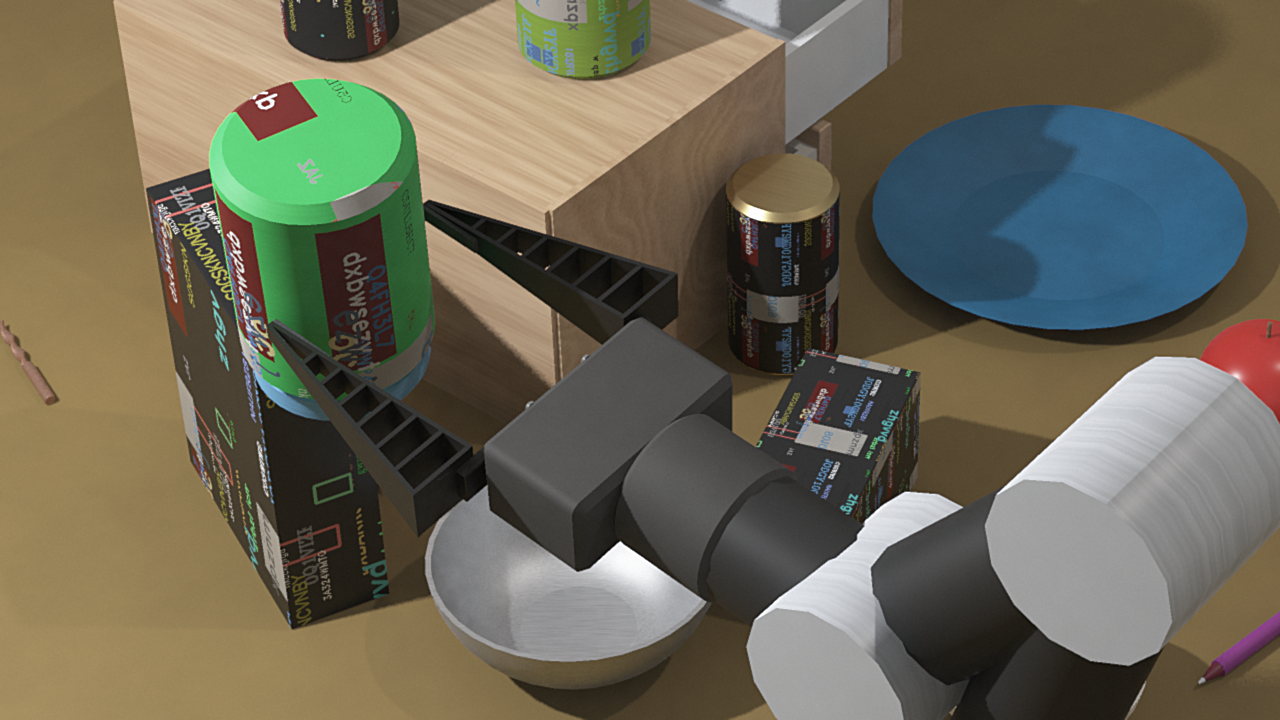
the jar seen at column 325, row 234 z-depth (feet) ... 4.3
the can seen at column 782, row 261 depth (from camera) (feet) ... 6.0
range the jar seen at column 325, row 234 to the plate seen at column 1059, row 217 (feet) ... 2.6
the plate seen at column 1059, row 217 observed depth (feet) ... 6.5
